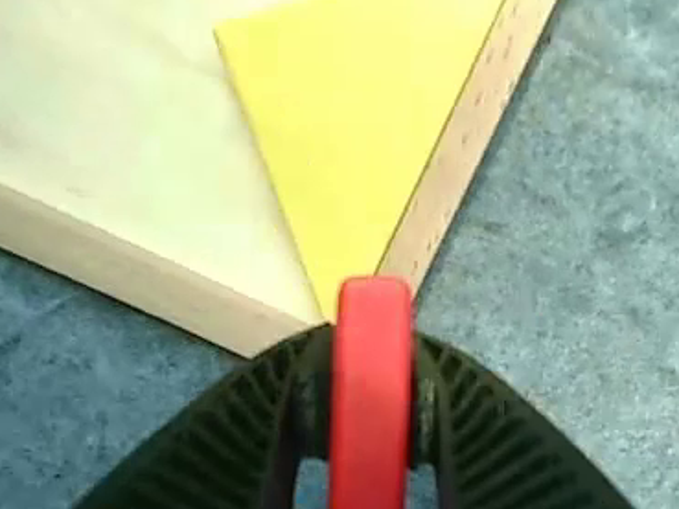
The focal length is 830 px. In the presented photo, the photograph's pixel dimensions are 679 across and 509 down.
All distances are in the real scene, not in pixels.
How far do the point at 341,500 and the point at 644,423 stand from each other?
3.87 inches

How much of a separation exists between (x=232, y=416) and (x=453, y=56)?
0.287 feet

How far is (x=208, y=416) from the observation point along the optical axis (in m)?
0.105

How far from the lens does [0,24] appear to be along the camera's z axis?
172 mm

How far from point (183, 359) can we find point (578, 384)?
88 mm

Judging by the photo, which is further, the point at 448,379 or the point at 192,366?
the point at 192,366

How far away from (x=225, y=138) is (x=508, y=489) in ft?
0.338

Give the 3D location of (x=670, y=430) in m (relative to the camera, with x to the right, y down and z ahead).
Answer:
(0.074, 0.040, 0.184)

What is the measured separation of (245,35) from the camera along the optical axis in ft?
0.539

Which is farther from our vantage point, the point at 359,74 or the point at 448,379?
the point at 359,74

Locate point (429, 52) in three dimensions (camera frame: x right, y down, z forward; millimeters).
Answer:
(18, -40, 160)

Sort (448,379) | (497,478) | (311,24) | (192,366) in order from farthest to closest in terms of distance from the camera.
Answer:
1. (192,366)
2. (311,24)
3. (448,379)
4. (497,478)

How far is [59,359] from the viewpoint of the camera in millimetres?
191

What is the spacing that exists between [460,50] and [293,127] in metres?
0.037

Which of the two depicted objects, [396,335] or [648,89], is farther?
[648,89]

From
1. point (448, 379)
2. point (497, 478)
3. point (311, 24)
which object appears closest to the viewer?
point (497, 478)

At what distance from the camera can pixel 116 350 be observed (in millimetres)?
190

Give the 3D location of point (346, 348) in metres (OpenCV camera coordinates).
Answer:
(0.001, 0.013, 0.118)

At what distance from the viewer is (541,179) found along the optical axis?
17.4 cm

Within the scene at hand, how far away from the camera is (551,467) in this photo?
0.319ft

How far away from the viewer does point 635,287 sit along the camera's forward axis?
177mm

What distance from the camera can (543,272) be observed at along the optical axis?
17.8 cm

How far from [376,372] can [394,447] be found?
0.034ft
